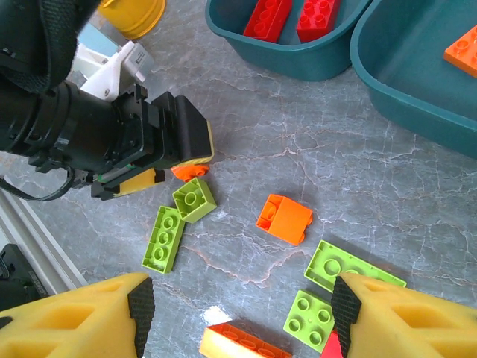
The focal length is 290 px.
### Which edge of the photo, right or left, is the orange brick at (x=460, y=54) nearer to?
right

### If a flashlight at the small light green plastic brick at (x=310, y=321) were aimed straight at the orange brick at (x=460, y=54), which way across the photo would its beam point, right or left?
right

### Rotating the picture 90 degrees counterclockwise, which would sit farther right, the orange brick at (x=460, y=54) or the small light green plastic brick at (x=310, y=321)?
the small light green plastic brick

